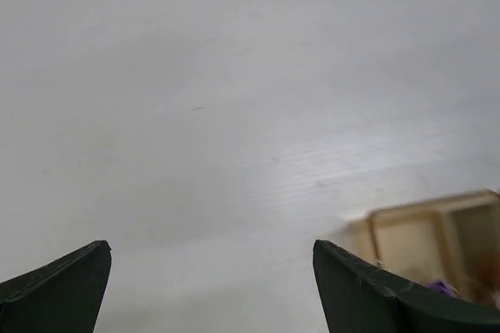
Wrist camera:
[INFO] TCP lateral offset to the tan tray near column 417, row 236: right 16.2 cm
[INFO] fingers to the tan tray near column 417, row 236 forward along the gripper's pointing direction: 7.2 cm
